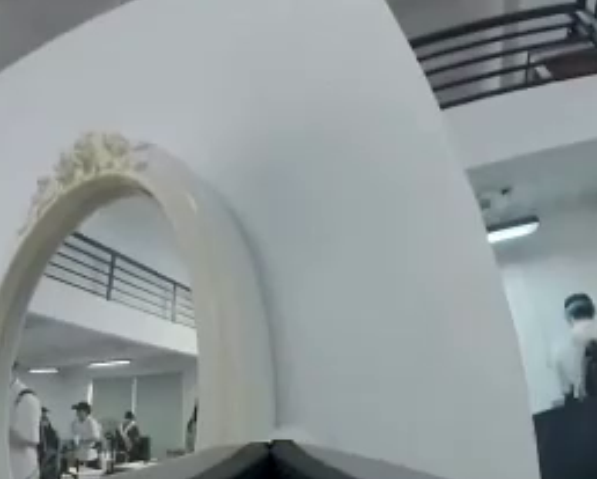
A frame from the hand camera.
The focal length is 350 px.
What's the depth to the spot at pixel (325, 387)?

27.2cm.

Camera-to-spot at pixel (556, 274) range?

259.5cm.

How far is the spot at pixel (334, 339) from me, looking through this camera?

28.8cm.

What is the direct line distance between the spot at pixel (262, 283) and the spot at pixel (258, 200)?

9.8cm.

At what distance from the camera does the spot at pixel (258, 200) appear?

37.8cm.

